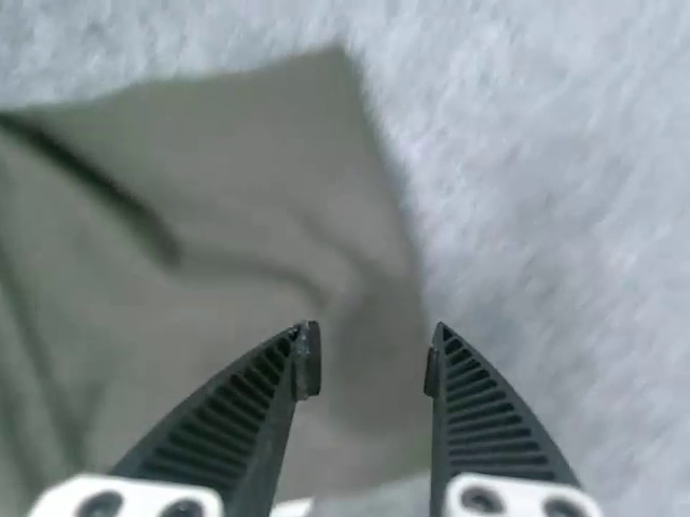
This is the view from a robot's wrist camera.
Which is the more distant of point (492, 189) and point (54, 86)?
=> Point (492, 189)
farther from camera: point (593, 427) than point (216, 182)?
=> Yes
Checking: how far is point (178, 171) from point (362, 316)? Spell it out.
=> Ninety-one millimetres
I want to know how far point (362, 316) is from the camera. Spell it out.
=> Two hundred two millimetres
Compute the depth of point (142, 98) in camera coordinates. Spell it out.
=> One hundred seventy-seven millimetres
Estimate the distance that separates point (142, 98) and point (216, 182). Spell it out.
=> Thirty-nine millimetres
